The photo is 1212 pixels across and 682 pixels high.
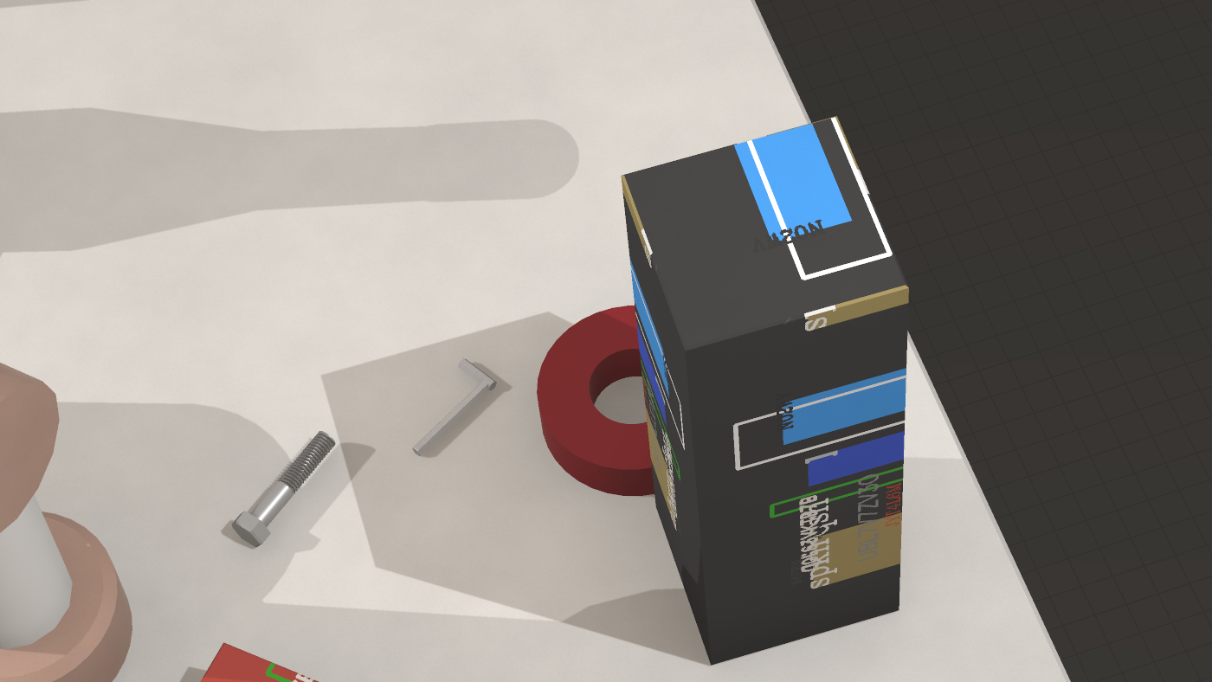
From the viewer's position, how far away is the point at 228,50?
48.71 inches

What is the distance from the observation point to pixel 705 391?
926 mm

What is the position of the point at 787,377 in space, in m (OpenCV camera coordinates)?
(0.055, 0.011, 0.933)

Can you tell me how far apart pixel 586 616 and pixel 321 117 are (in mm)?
247

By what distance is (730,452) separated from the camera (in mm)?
959

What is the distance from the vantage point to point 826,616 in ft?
3.511

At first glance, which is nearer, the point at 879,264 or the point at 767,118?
the point at 879,264

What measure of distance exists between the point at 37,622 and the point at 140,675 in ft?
0.171

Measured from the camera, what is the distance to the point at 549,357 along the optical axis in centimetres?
112.6

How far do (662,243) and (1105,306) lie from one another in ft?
3.411

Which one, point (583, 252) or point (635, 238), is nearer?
point (635, 238)

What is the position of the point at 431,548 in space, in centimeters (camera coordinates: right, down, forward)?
(-6.2, 7.4, 110.9)

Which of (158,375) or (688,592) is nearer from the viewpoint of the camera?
(688,592)

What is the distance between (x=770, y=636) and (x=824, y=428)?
0.131m

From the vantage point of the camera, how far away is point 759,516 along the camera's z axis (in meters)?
0.998

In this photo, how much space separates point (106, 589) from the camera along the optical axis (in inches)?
42.10

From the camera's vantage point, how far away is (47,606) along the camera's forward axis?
1050 millimetres

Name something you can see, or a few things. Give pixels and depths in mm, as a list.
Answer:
- box [772, 384]: 933 mm
